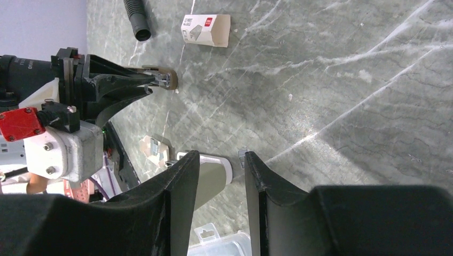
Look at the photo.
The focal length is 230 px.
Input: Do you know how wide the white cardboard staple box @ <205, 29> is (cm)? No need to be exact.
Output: 3
